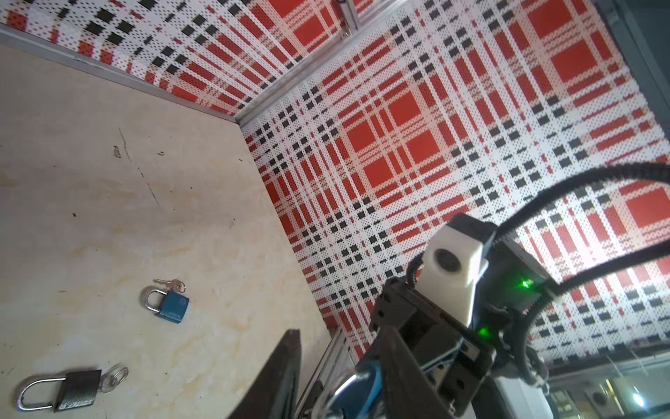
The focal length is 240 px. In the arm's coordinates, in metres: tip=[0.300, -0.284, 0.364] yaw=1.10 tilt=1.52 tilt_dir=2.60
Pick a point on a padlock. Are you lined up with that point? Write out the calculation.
Padlock: at (170, 310)
Spot straight below the gripper: below the picture
Gap right in the picture ≈ 0.040 m
Gap up in the picture ≈ 0.177 m
Picture right, in the arm's axes = (cos(yaw), sin(yaw)) = (cos(1.10), sin(1.10)) = (0.454, 0.891)
Picture up, in the arm's axes = (-sin(yaw), cos(yaw)) = (-0.891, 0.454)
Move = gap right × picture right + gap up × picture up = 0.040 × (0.454, 0.891) + 0.177 × (-0.891, 0.454) = (-0.140, 0.116) m
New position = tip + move = (0.300, -0.284) + (-0.140, 0.116) = (0.160, -0.168) m
Length of the move = √((-0.140)² + 0.116²) = 0.182 m
Lined up (within 0.02 m)? 0.182 ≥ 0.02, so no
